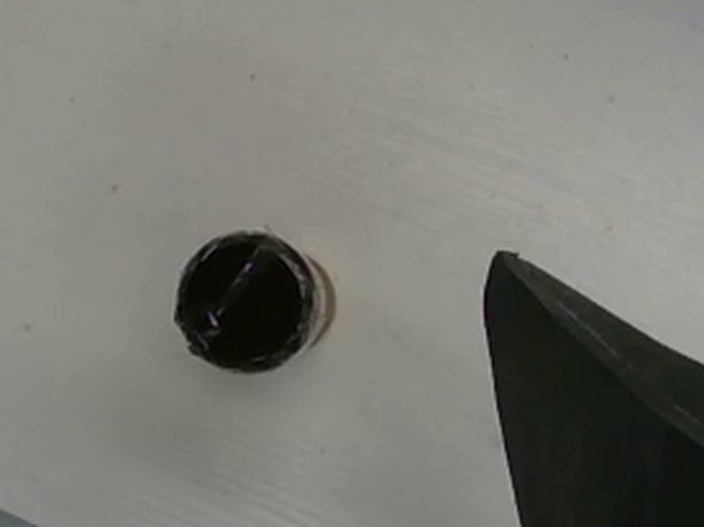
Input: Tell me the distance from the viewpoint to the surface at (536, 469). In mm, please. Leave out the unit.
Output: 131
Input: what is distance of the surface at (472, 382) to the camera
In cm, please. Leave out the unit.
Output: 39.0
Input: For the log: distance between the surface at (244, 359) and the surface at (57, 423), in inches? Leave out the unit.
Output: 5.5
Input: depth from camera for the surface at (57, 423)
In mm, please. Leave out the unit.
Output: 394
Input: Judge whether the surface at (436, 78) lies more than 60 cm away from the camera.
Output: No
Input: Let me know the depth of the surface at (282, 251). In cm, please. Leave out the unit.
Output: 29.0
